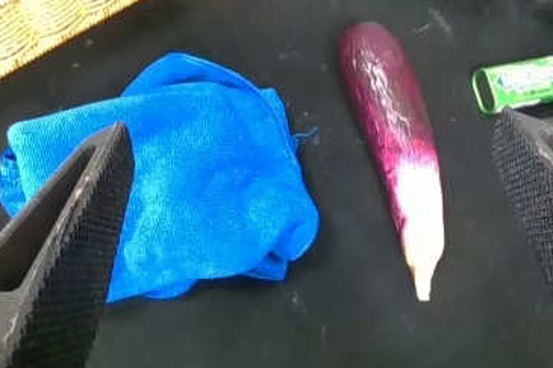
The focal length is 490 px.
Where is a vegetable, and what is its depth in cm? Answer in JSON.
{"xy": [382, 88], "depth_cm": 29.3}
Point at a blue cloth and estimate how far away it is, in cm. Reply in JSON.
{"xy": [220, 214], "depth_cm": 25.1}
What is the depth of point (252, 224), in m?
0.250
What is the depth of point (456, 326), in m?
0.294
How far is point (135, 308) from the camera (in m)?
0.274
